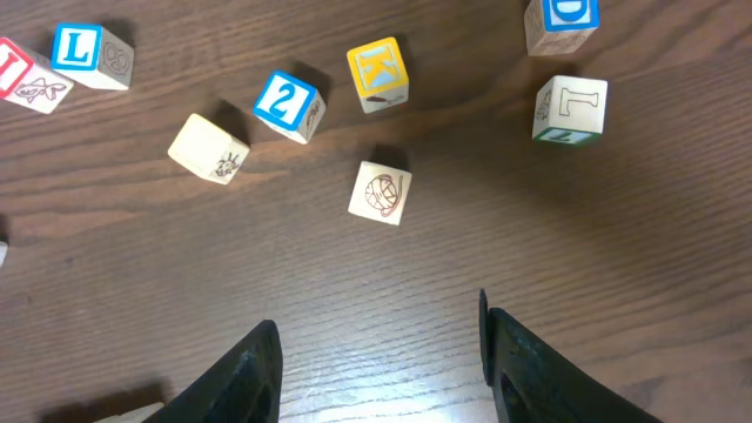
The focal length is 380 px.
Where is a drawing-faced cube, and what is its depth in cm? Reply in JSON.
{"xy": [570, 103], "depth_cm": 21.4}
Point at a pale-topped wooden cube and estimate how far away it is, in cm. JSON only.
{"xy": [207, 150], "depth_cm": 22.4}
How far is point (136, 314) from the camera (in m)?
0.251
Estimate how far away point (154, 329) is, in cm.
25.0
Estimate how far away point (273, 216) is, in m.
0.251
